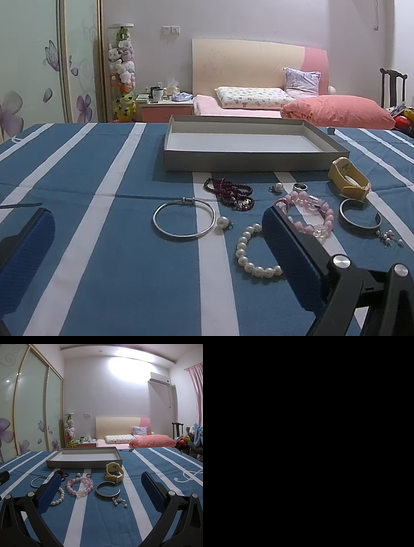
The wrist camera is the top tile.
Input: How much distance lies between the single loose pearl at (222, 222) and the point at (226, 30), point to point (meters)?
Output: 2.335
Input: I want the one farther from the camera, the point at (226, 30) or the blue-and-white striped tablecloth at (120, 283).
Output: point at (226, 30)
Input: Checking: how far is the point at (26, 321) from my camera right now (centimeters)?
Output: 13.0
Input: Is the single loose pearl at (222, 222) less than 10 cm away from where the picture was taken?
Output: No
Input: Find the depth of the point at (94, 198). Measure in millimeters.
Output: 299
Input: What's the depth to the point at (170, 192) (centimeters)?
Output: 32.9
